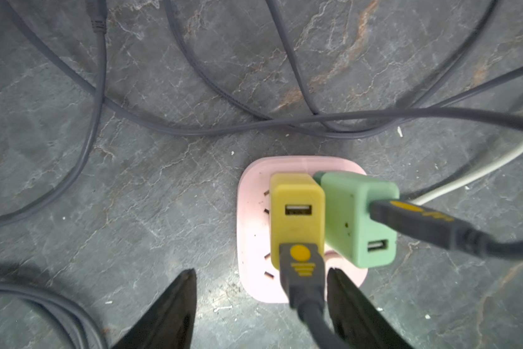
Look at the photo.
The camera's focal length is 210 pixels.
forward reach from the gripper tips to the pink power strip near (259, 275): 3.6cm
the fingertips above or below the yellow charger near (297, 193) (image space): below
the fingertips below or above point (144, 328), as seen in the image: above
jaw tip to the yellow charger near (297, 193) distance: 3.9cm
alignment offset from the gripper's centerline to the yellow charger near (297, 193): 1.5cm right and 3.0cm up
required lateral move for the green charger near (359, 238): right
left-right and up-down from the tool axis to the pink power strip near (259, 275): 0.3cm left and 4.6cm down
